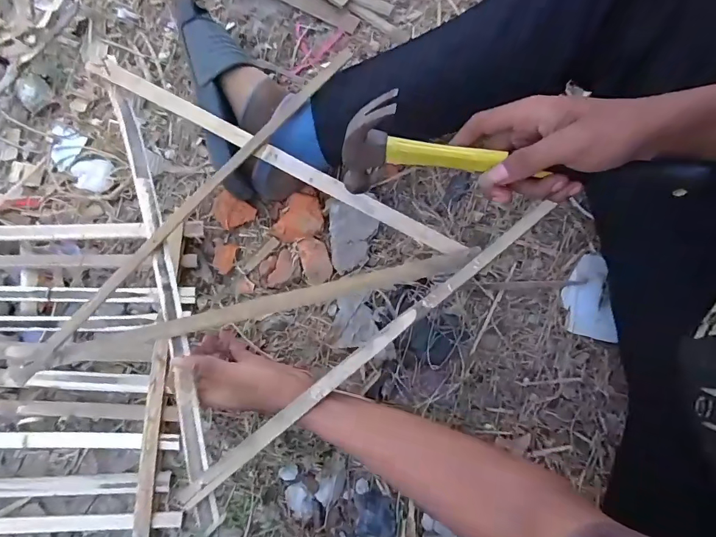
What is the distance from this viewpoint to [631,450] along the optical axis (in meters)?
0.489

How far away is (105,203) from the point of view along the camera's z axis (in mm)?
549

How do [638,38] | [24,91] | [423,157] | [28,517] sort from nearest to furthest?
1. [423,157]
2. [638,38]
3. [28,517]
4. [24,91]

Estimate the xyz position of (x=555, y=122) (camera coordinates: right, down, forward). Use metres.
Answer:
(0.140, -0.104, 0.300)

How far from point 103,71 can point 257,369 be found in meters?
0.377

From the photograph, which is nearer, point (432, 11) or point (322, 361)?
point (322, 361)

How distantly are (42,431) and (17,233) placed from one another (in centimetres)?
24.3

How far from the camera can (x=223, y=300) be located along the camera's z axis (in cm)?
51.5

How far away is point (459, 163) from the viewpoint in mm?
332

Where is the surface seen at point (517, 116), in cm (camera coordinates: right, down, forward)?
(11.8, -11.3, 31.2)

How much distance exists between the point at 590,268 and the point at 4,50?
84.5 centimetres

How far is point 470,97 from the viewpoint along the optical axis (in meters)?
0.465

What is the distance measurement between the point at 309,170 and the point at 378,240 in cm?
12.3

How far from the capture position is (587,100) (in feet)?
0.979

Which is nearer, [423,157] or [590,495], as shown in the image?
[423,157]

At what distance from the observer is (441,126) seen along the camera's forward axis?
49.5 cm

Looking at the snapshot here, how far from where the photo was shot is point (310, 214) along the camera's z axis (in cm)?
52.1

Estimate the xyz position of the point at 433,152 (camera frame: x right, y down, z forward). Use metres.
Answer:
(0.059, -0.092, 0.330)

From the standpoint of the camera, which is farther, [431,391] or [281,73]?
[281,73]

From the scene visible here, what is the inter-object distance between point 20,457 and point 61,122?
0.445 metres

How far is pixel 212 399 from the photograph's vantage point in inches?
16.64

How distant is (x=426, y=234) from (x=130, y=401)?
0.399 metres

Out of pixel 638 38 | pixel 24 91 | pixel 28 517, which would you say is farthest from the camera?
pixel 24 91
